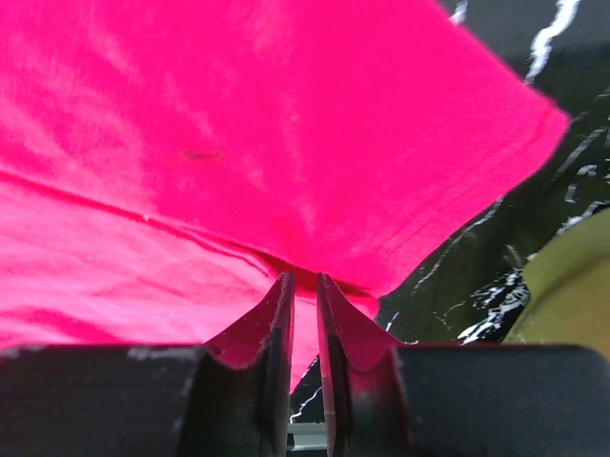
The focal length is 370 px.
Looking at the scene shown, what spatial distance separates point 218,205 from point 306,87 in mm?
56

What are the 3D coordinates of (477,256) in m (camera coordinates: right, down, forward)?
(0.093, 0.013, 0.205)

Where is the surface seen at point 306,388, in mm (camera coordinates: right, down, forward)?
(-2, 112, 267)

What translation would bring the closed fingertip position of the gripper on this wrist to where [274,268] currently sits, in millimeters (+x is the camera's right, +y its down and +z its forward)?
(-14, -3, 23)

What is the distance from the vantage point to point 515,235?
0.653ft

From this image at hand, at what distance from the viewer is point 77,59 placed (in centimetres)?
10.7

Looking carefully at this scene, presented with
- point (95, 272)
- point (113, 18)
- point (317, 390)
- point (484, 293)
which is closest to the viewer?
point (113, 18)

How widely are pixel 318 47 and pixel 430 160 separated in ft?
0.211

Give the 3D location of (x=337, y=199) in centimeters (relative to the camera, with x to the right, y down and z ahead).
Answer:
(1.2, -1.4, 15.6)

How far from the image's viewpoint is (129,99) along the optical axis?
118mm

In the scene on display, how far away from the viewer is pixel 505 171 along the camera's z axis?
16.3 centimetres

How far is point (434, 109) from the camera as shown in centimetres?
13.8

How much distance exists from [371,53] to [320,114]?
0.084 ft

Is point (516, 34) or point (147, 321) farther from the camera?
point (147, 321)

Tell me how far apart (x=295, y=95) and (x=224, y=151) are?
33mm

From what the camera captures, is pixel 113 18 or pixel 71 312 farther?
pixel 71 312

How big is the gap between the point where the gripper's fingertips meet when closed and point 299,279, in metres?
0.030

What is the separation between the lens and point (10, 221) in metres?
0.135

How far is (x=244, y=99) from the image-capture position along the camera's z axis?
0.124 meters

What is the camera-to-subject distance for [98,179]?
0.431 ft

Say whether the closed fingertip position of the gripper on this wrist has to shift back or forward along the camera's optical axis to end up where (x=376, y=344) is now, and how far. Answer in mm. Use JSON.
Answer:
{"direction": "back", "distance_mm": 71}

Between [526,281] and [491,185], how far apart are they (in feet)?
0.289

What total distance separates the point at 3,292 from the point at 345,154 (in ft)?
0.507

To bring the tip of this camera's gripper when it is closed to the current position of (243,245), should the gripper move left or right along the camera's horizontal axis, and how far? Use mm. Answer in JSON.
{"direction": "left", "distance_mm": 26}

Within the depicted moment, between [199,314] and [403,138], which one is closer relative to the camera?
[403,138]

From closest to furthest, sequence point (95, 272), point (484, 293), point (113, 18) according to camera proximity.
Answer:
1. point (113, 18)
2. point (95, 272)
3. point (484, 293)

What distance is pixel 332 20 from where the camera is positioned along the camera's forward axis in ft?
0.366
